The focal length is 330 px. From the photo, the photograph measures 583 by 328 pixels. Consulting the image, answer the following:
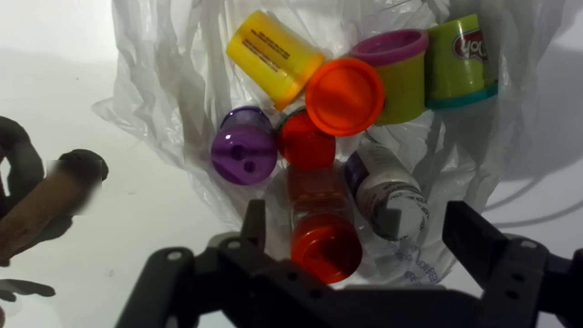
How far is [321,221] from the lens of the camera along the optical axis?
0.20m

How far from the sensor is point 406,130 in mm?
281

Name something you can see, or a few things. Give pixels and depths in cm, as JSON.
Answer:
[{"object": "jar", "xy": [324, 236], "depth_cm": 19.4}]

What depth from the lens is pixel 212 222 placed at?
316 mm

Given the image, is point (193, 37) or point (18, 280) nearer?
point (193, 37)

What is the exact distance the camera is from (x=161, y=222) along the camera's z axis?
313mm

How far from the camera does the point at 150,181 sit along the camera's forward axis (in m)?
0.29

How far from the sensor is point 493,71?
22.7 cm

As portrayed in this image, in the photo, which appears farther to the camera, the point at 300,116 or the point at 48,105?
the point at 48,105

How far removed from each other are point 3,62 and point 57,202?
0.366 ft

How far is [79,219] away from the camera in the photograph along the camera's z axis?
0.31 m

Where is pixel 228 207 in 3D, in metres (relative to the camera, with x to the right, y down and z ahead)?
(-0.042, 0.027, 0.218)

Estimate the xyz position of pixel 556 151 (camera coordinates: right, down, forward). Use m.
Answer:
(0.238, -0.013, 0.303)

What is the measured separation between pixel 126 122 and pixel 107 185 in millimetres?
115

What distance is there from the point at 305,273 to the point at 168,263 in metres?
0.04

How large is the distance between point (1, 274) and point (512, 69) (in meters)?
0.47

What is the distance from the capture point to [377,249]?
0.791 feet

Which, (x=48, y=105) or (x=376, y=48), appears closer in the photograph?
(x=376, y=48)
